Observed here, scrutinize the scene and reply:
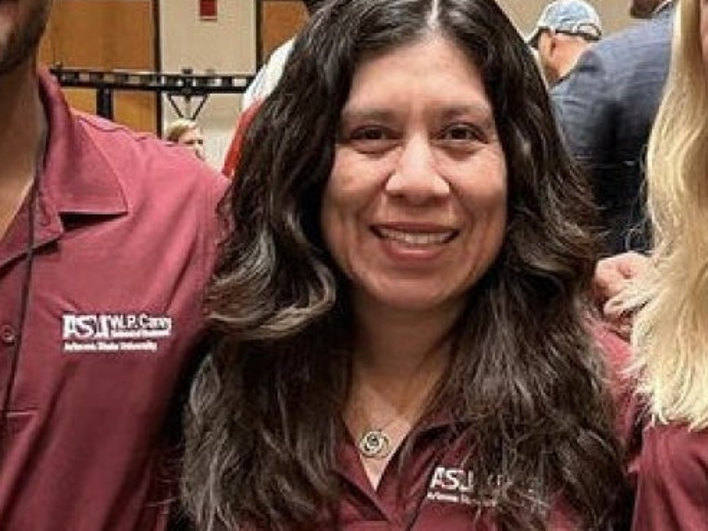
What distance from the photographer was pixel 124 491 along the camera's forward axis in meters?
1.51

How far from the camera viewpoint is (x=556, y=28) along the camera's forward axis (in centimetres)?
476

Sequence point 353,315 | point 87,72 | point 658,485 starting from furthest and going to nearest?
point 87,72 → point 353,315 → point 658,485

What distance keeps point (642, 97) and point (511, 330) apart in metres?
1.73

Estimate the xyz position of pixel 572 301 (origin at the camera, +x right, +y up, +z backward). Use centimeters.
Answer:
(26, -4, -162)

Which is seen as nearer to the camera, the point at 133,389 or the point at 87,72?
the point at 133,389

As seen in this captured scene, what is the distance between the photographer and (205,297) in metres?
1.61

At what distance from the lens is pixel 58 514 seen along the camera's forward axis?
147cm

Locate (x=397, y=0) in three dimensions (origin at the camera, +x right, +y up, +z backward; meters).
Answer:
(0.05, 0.30, -1.58)

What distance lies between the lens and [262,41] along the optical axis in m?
11.1

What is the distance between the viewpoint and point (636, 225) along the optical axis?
316 cm

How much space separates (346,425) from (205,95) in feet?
31.3

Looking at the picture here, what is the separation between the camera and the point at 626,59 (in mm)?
3184

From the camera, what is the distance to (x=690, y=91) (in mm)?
1485

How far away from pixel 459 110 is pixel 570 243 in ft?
0.69

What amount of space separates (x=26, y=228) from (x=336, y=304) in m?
0.36

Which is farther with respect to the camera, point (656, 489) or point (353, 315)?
point (353, 315)

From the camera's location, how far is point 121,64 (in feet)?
37.3

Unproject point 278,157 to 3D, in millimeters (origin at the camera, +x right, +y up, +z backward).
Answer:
(-87, 125, -1600)

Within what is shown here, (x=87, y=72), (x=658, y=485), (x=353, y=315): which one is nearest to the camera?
(x=658, y=485)

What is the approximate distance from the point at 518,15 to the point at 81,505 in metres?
9.48

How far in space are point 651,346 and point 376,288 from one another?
0.31 meters

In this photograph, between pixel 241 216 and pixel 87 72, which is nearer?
pixel 241 216
